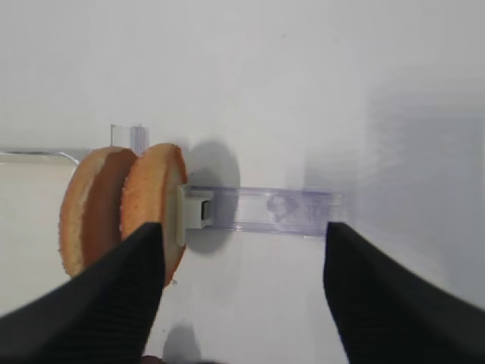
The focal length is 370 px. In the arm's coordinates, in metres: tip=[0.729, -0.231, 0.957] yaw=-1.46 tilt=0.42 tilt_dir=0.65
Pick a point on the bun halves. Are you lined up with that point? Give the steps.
Bun halves: pixel (125, 208)
Going straight down, the gripper lands at: (290, 199)
Error right in the image ≈ -0.084 m
Error up in the image ≈ 0.002 m
Image right, in the arm's axes = (cos(yaw), sin(yaw)) = (cos(-1.46), sin(-1.46)) = (0.111, -0.994)
Image up, in the arm's axes = (-sin(yaw), cos(yaw)) = (0.994, 0.111)
Move = error right × image right + error up × image up = -0.084 × (0.111, -0.994) + 0.002 × (0.994, 0.111) = (-0.007, 0.084) m
New position = tip + move = (0.729, -0.231) + (-0.007, 0.084) = (0.722, -0.147) m
Length of the move = √((-0.007)² + 0.084²) = 0.084 m
Lined up (within 0.02 m)? 0.084 ≥ 0.02, so no
